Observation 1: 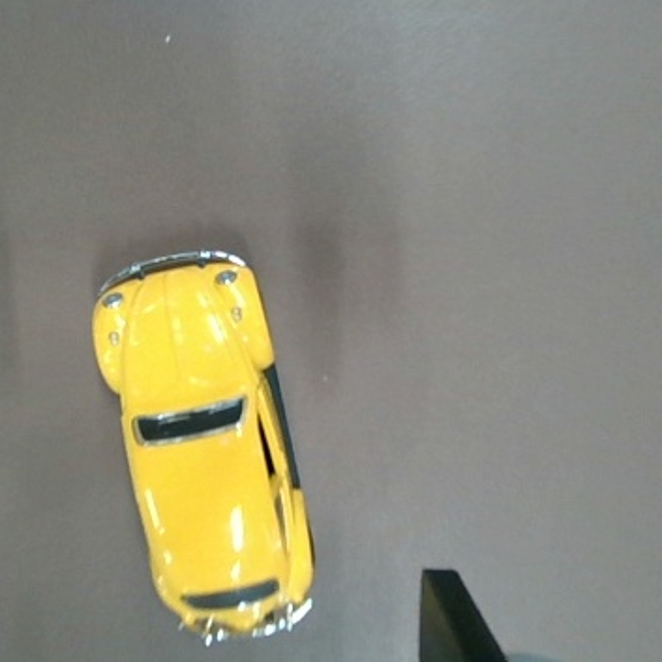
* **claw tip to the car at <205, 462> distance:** 0.030 meters
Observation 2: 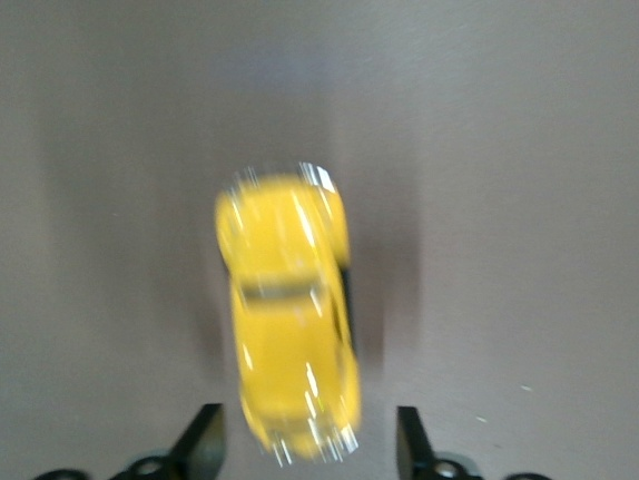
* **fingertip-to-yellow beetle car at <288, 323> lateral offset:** left 0.006 meters
